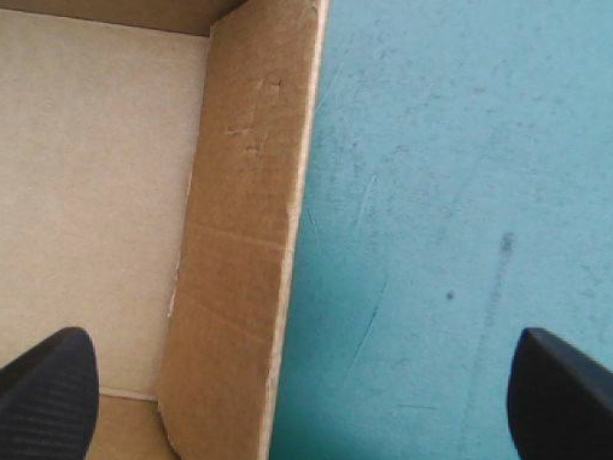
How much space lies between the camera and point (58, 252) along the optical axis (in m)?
0.284

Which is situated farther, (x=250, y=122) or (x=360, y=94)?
(x=360, y=94)

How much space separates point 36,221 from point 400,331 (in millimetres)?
182

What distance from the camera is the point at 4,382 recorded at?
9.4 cm

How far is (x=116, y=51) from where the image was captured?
289 mm

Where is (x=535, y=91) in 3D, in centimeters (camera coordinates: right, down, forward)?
(11.3, -6.9, 29.6)

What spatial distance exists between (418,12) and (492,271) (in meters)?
0.133

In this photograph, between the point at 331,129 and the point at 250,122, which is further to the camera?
the point at 331,129

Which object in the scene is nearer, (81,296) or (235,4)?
(235,4)

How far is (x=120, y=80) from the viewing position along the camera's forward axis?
0.289 metres

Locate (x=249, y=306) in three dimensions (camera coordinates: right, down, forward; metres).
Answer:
(-0.019, 0.025, 0.194)

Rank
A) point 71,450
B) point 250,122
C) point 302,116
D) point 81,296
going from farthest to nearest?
point 81,296 > point 250,122 > point 302,116 > point 71,450

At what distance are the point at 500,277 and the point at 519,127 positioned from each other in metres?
0.074

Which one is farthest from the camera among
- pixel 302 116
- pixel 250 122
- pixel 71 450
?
pixel 250 122

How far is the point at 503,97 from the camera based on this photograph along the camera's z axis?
0.296 metres

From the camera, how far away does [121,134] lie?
0.288 metres

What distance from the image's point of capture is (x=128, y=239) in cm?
28.6

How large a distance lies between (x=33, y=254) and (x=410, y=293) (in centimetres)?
18.1

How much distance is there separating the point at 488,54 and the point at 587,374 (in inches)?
9.06

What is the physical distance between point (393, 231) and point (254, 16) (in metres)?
0.123

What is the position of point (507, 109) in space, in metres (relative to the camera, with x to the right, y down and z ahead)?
(0.099, -0.060, 0.295)

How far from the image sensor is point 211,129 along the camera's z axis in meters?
0.255

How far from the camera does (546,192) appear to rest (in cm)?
29.4
